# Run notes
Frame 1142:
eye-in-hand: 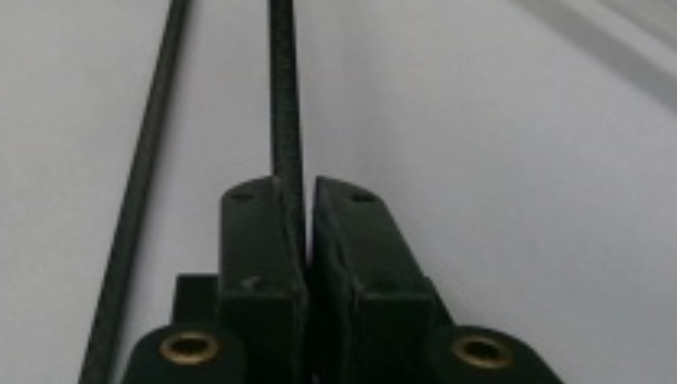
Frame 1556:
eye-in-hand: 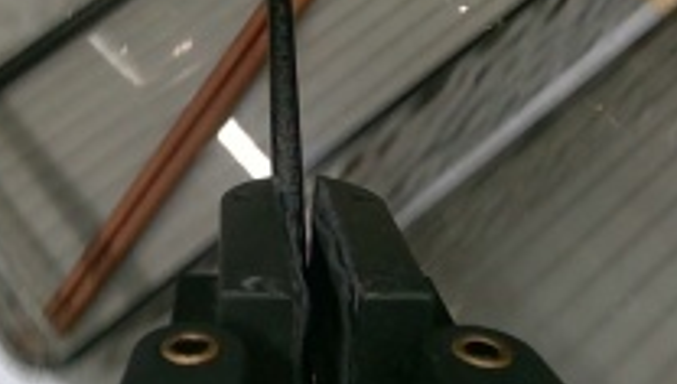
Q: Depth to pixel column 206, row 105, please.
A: 0.247 metres.
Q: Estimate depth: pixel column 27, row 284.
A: 0.219 metres.
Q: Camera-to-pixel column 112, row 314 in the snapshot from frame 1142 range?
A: 0.138 metres.
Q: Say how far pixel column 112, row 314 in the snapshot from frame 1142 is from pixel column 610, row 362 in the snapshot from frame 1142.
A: 0.095 metres.
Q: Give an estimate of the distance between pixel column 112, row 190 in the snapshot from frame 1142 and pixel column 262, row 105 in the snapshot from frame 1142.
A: 0.040 metres.
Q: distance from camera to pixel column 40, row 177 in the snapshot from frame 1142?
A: 0.151 metres.
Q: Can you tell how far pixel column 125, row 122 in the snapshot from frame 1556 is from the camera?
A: 0.249 metres.
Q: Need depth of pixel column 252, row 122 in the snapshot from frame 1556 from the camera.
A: 0.250 metres.
